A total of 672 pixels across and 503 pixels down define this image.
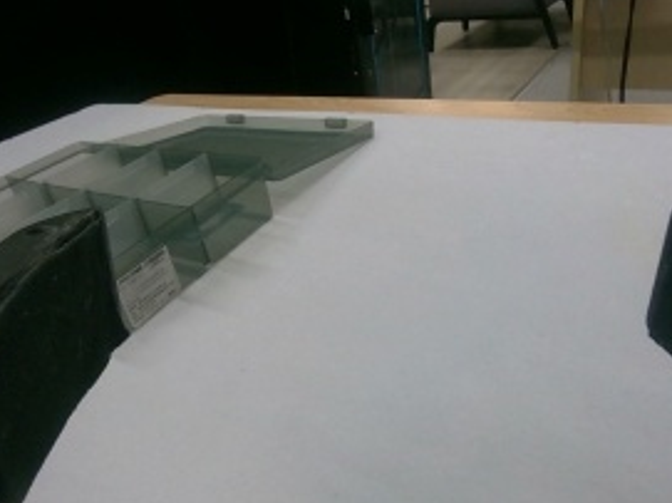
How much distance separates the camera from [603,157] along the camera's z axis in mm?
348

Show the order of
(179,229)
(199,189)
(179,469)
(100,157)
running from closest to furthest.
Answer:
1. (179,469)
2. (179,229)
3. (199,189)
4. (100,157)

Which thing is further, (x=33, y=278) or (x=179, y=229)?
(x=179, y=229)

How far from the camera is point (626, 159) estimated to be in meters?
0.340

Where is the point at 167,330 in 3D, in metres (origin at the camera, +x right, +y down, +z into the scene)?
(-0.085, 0.040, 0.274)

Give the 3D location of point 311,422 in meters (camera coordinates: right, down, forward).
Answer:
(-0.009, 0.065, 0.208)

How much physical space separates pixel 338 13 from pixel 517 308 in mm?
1512

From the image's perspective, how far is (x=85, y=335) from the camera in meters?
0.079

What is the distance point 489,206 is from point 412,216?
0.046 metres

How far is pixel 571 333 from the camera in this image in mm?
221

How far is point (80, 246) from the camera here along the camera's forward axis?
0.079 metres

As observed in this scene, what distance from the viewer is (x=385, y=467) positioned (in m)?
0.185

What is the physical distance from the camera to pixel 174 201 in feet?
1.132

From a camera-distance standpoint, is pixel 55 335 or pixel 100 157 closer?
pixel 55 335

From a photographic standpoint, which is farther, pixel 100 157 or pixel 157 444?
pixel 100 157

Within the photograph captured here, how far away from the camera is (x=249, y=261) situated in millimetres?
318

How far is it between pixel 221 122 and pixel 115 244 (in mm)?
255

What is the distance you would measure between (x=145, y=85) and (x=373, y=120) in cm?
73.6

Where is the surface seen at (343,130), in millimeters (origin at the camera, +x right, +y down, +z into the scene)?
(7, -105, 461)

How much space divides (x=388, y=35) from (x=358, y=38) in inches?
7.90

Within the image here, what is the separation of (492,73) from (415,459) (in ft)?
9.660

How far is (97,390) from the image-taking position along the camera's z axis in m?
0.245

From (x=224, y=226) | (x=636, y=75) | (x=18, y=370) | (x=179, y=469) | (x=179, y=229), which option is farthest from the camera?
(x=636, y=75)
